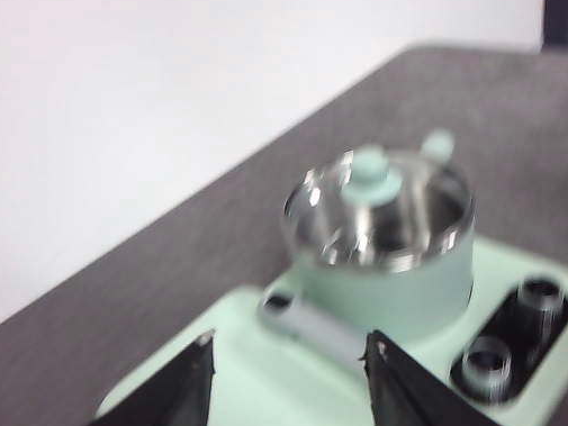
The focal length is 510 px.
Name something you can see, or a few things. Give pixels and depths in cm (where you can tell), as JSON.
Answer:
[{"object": "small steamer", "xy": [381, 275], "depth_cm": 37.0}, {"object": "glass lid", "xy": [377, 204]}]

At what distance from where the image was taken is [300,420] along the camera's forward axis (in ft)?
1.13

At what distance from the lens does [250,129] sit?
2.801 ft

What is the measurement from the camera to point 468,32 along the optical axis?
4.081ft

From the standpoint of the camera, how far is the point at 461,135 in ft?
2.50

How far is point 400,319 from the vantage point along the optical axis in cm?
39.2

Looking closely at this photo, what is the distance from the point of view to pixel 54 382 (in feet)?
1.80

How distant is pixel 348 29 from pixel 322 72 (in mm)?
97

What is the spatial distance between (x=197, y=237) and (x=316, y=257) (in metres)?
0.34

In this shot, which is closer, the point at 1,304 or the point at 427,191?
the point at 427,191

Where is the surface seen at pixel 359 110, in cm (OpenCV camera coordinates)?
(13.2, -18.0, 90.1)

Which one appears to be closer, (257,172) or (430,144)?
(430,144)

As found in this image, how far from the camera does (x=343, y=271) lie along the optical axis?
0.38m

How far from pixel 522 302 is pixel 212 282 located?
35.1cm

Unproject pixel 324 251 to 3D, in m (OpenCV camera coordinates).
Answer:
(0.032, 0.031, 0.407)

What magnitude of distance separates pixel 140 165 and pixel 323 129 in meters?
0.32

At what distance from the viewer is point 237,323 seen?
0.43 metres

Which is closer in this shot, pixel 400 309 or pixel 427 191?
pixel 400 309
